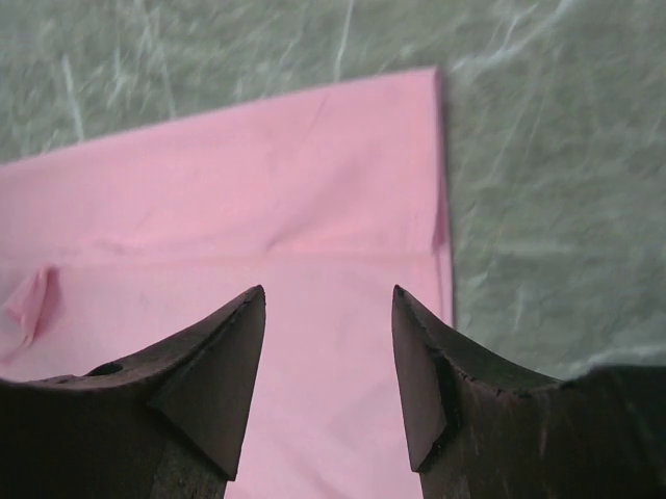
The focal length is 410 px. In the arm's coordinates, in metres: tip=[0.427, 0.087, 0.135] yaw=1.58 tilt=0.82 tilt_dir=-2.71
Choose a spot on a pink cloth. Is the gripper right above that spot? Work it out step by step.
Pink cloth: pixel (304, 194)
Going straight down, the gripper lands at: (411, 251)
Offset right in the picture ~ -0.075 m
Offset up in the picture ~ 0.035 m
Picture right, in the arm's axes = (cos(yaw), sin(yaw)) = (cos(1.58), sin(1.58)) = (-0.009, 1.000)
Picture up, in the arm's axes = (-sin(yaw), cos(yaw)) = (-1.000, -0.009)
Move = offset right * picture right + offset up * picture up = -0.075 * (-0.009, 1.000) + 0.035 * (-1.000, -0.009) = (-0.034, -0.075) m
New position = tip + move = (0.427, 0.087) + (-0.034, -0.075) = (0.393, 0.012) m
Distance to move = sqrt((-0.034)**2 + (-0.075)**2) = 0.082 m
Lined up (within 0.02 m)? 0.082 >= 0.02, so no
